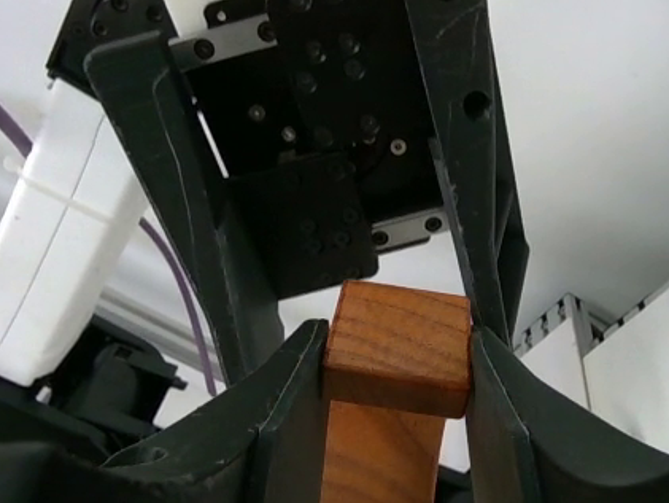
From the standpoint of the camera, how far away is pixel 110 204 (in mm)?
306

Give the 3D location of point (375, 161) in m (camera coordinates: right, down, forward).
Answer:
(0.014, -0.030, 0.209)

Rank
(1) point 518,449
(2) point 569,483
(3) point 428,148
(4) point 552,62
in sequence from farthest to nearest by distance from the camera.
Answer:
(4) point 552,62 > (3) point 428,148 > (1) point 518,449 > (2) point 569,483

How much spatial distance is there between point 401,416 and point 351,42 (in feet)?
0.353

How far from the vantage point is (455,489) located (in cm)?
43.6

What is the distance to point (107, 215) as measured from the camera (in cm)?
31.0

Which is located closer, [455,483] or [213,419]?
[213,419]

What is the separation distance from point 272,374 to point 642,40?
1.859 feet

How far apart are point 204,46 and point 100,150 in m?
0.115

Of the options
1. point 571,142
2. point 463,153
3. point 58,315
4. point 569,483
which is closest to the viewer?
point 569,483

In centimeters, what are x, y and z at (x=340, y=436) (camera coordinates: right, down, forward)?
(0.2, 4.6, 15.5)

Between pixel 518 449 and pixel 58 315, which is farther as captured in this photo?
pixel 58 315

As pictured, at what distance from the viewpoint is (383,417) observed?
15.6 centimetres

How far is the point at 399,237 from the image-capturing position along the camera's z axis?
0.735 feet

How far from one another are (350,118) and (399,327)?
0.086 m

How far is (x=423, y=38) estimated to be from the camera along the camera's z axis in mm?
166

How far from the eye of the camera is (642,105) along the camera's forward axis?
1.896 feet

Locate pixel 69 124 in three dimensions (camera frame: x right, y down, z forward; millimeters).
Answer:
(-115, -55, 286)

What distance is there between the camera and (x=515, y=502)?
7.7cm

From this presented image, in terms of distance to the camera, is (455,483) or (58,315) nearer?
(58,315)

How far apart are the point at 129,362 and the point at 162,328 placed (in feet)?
1.670

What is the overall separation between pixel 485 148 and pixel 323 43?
5.8cm

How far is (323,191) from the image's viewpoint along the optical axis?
208 millimetres
